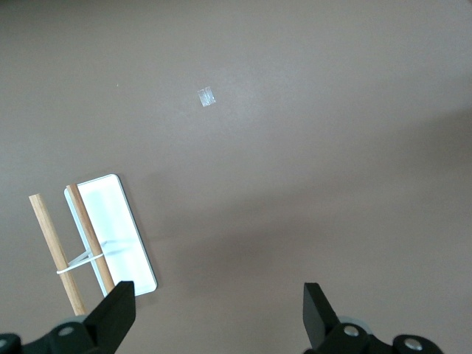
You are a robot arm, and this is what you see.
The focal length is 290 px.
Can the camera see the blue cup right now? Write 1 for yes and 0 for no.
0
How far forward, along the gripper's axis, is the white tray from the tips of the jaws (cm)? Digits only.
37.7
